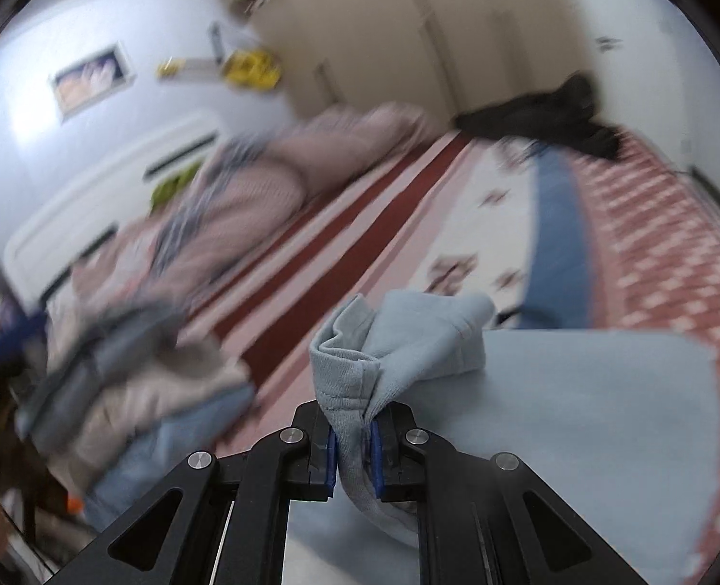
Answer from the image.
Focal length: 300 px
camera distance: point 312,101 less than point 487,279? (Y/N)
N

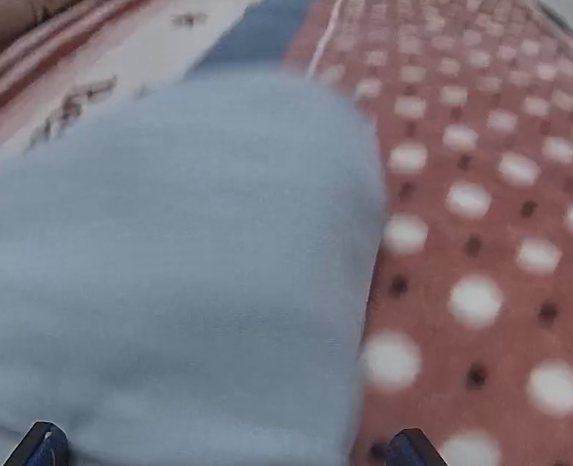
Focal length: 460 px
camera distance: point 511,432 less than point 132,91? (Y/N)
Y

